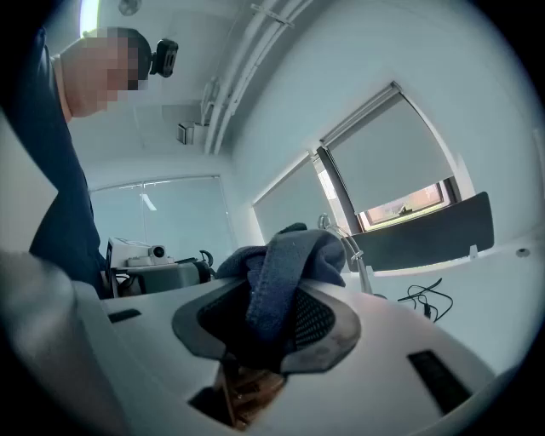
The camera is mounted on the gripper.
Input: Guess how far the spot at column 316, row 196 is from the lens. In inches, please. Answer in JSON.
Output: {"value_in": 42.8}
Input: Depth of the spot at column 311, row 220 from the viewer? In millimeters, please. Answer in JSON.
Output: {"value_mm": 1174}
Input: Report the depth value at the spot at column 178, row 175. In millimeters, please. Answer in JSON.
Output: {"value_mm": 1728}
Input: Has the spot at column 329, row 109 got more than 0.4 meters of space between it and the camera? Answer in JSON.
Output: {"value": true}
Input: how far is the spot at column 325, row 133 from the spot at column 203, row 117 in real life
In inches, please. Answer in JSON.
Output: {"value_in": 73.3}
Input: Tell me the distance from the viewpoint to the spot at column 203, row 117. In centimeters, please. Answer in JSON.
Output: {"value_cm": 157.9}
